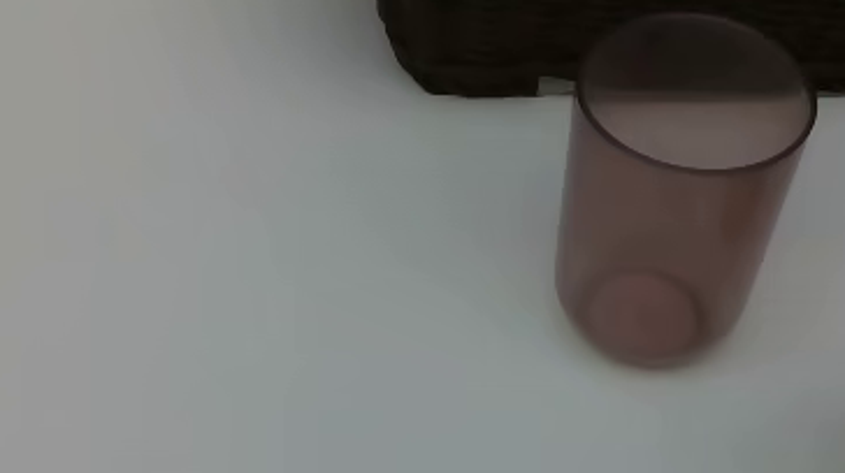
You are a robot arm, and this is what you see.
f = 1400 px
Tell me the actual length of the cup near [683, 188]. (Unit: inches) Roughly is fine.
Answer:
Roughly 4 in
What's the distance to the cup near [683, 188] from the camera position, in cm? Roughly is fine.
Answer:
Roughly 38 cm
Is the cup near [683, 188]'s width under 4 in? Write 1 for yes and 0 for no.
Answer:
1
